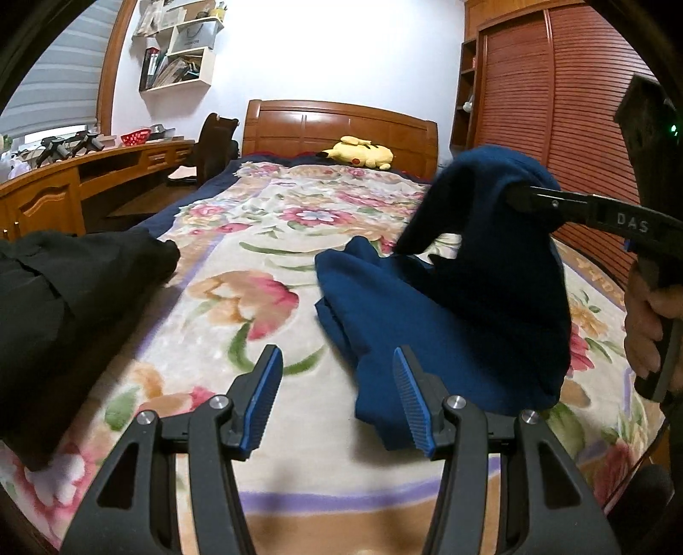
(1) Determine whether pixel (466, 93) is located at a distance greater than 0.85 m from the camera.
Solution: Yes
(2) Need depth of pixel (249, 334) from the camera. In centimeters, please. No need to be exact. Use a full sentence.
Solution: Pixel (249, 334) sits 28 cm from the camera.
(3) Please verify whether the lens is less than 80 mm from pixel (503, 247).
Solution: No
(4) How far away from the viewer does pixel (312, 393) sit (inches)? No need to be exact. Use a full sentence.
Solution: Pixel (312, 393) appears at a camera distance of 9 in.
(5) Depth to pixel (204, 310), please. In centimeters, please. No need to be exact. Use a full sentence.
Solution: Pixel (204, 310) is at a depth of 30 cm.
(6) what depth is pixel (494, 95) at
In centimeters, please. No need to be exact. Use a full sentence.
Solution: Along the camera's viewing axis, pixel (494, 95) is 114 cm out.
